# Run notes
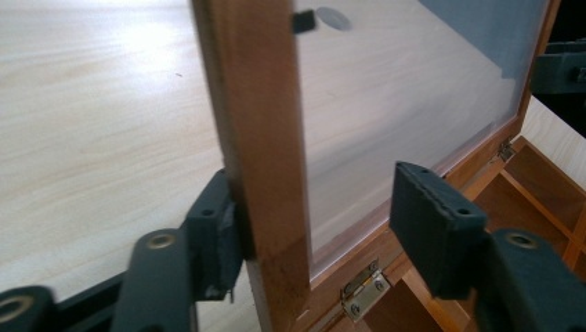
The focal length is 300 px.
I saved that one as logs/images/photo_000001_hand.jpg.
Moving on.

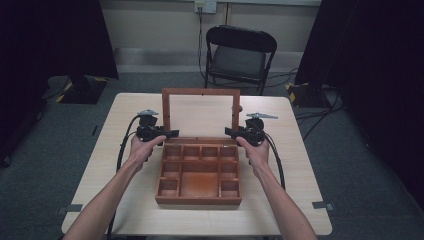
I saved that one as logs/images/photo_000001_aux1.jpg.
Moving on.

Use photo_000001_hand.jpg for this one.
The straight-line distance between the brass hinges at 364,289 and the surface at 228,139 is 8 cm.
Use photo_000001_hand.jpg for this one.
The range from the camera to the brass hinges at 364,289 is 11 cm.
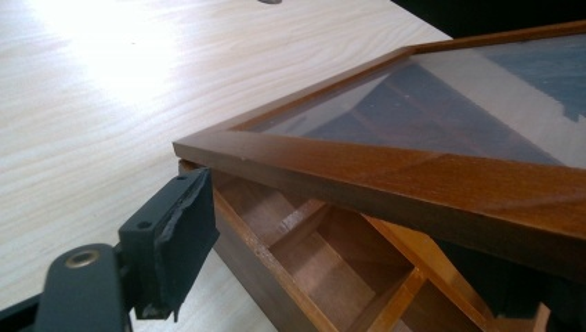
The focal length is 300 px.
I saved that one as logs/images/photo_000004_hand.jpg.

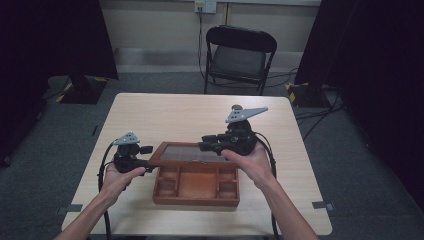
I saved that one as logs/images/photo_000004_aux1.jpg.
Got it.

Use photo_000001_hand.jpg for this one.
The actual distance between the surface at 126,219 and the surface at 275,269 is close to 11 cm.
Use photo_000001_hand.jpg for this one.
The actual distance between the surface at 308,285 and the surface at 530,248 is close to 6 cm.
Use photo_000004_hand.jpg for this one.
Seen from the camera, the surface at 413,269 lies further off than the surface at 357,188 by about 8 cm.
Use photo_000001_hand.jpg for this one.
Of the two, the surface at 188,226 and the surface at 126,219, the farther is the surface at 126,219.
